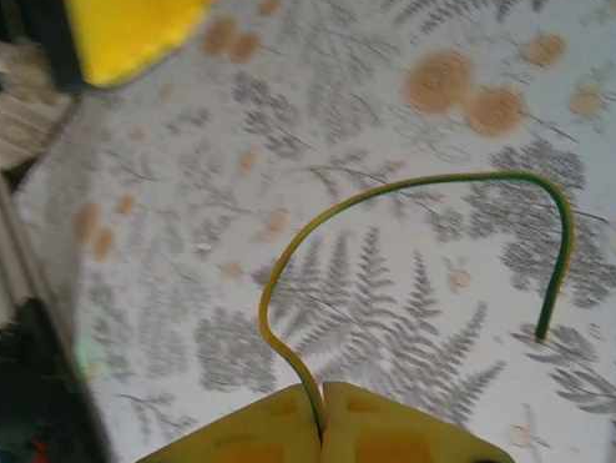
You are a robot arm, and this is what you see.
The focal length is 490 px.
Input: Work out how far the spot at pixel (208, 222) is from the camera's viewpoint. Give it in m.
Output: 0.351 m from the camera.
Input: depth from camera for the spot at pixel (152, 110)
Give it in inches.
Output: Looks like 17.1 in.
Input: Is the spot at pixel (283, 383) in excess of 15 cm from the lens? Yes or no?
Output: yes
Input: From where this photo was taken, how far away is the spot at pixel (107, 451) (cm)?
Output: Roughly 34.2 cm.
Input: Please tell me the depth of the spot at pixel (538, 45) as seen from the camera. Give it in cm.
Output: About 25.0 cm from the camera.
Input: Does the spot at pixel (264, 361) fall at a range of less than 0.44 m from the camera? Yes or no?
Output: yes
